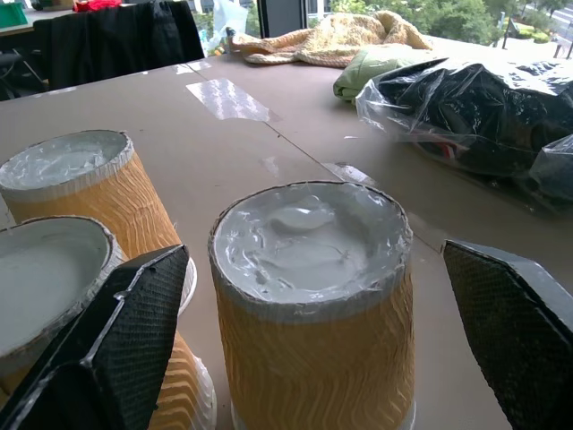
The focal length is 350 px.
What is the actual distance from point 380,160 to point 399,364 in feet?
0.71

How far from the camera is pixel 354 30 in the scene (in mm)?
553

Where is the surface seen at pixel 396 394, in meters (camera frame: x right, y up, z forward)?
(0.033, -0.050, 0.099)

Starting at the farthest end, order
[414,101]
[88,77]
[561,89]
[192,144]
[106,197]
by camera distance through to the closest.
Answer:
[88,77]
[192,144]
[414,101]
[561,89]
[106,197]

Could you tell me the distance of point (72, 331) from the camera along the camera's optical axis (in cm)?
6.0

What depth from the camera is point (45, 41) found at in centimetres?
91.0

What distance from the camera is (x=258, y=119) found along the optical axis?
381 mm

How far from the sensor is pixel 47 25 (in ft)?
2.97

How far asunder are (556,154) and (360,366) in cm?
16.9

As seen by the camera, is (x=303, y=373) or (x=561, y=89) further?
(x=561, y=89)

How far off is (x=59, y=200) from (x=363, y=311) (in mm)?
117

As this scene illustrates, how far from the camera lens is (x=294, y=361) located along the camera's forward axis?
8.4cm

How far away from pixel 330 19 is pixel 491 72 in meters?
0.42

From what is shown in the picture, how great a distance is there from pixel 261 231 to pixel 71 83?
1.07 m

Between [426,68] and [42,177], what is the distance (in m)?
0.26

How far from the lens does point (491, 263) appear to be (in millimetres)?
77

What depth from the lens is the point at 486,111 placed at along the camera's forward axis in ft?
0.70

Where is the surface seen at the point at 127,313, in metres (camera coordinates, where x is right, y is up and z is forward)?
(-0.028, -0.018, 0.065)

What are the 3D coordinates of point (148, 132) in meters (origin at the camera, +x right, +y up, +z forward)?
(-0.144, 0.092, 0.382)

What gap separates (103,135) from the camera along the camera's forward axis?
16.0 cm

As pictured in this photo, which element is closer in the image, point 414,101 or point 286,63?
point 414,101

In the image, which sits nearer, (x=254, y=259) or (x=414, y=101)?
(x=254, y=259)

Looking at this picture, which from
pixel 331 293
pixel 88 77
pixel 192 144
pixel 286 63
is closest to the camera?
pixel 331 293
